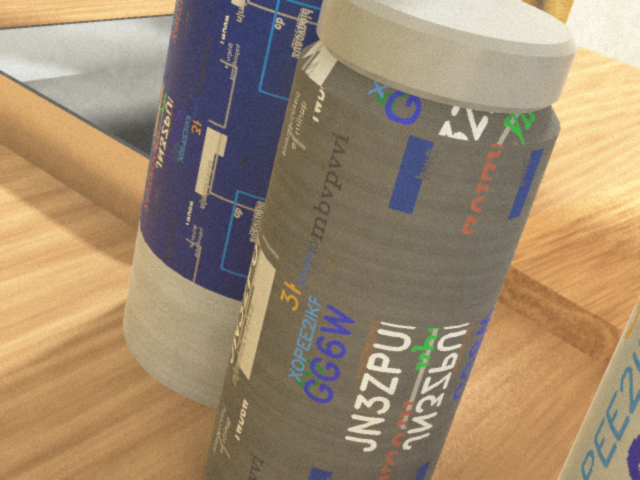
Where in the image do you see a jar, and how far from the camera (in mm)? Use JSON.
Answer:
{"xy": [387, 235], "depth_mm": 202}

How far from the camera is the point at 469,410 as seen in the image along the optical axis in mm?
334

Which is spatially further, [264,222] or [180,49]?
[180,49]

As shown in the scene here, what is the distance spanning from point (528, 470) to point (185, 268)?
128 millimetres

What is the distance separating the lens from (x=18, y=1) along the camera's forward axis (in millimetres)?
624

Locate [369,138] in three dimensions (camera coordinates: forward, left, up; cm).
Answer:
(19.6, -1.0, 2.1)

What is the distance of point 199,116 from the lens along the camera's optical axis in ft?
0.89

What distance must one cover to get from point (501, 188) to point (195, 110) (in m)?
0.10

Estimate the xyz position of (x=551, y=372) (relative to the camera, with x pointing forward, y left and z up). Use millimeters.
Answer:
(370, -89, -51)

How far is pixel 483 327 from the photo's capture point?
0.751 feet

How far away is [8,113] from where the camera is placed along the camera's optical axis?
0.42 metres

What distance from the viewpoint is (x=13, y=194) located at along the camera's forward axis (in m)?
0.40

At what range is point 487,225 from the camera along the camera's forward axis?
0.20 metres

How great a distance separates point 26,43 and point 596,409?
395 mm

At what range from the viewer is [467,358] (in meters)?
0.23

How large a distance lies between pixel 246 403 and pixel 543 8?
0.20m

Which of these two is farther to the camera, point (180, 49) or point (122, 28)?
point (122, 28)

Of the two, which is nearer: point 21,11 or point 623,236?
point 623,236
